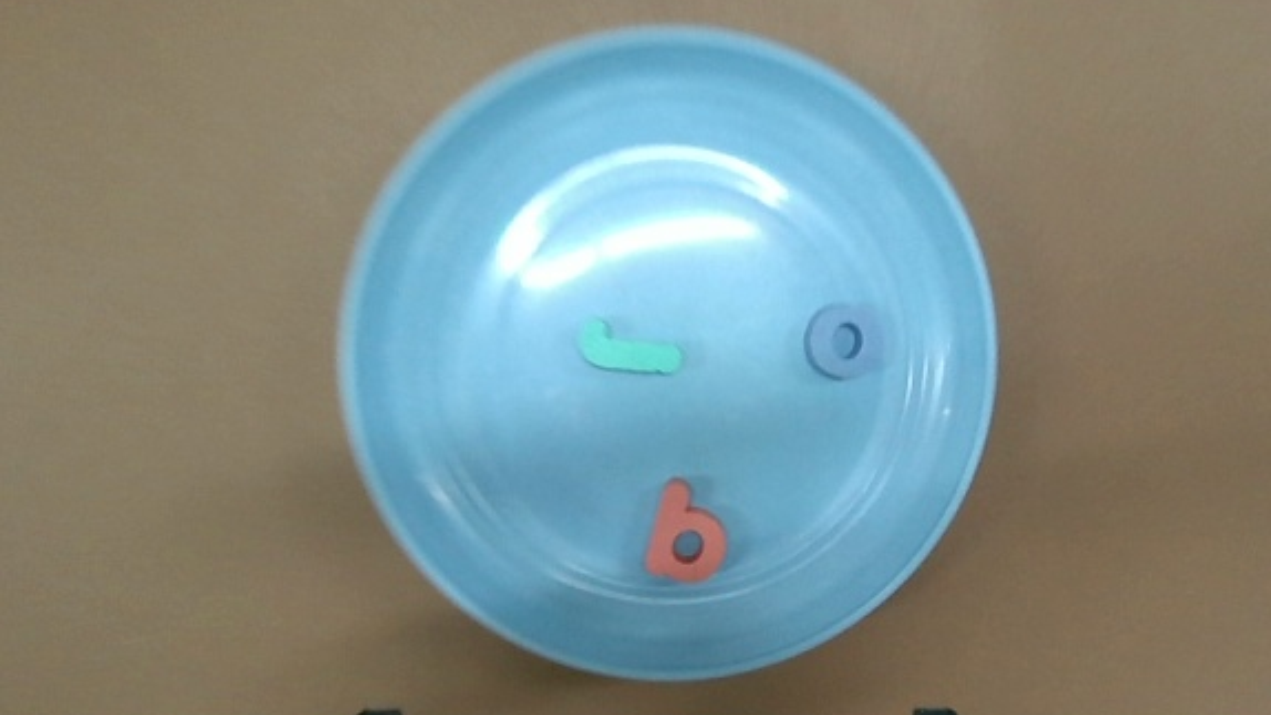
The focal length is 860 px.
Edge to edge, the blue plate spans 8 inches.
